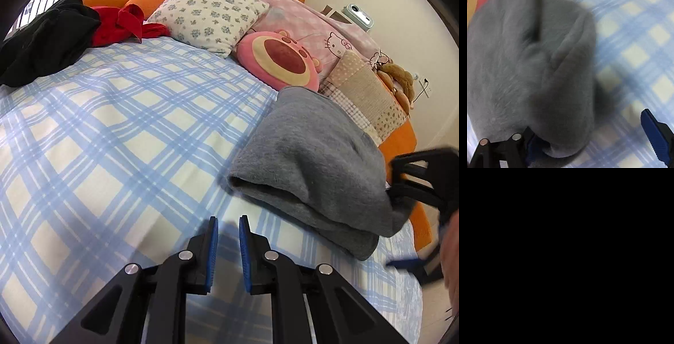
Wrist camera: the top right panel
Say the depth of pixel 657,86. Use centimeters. 14
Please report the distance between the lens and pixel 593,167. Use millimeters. 153
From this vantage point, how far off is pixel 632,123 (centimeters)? 14
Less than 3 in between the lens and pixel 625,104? No.
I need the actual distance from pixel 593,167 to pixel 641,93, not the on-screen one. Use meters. 0.12
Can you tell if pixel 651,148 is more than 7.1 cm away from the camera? Yes.
